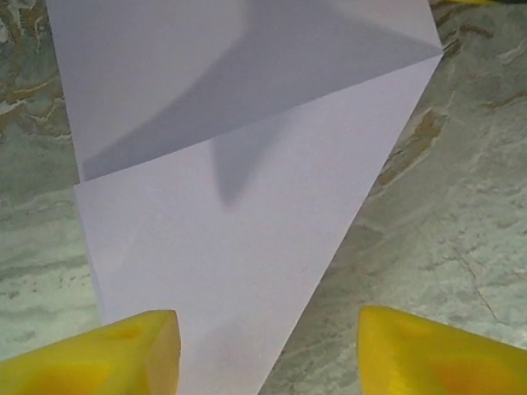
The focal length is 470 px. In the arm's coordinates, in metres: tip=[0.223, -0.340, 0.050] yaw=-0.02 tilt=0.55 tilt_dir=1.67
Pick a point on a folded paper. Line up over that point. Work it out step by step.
Folded paper: pixel (229, 229)
Going straight down, the gripper lands at: (273, 302)
Gap right in the image ≈ -0.012 m
Gap up in the image ≈ 0.019 m
Image right, in the arm's axes = (cos(yaw), sin(yaw)) = (cos(-0.02), sin(-0.02)) = (1.000, -0.020)
Image up, in the arm's axes = (-sin(yaw), cos(yaw)) = (0.020, 1.000)
Move = gap right × image right + gap up × image up = -0.012 × (1.000, -0.020) + 0.019 × (0.020, 1.000) = (-0.012, 0.019) m
Goal = tip + move = (0.223, -0.340) + (-0.012, 0.019) = (0.211, -0.321) m
Distance to move = √((-0.012)² + 0.019²) = 0.022 m
Lined up before the move (within 0.02 m)? 0.022 ≥ 0.02, so no
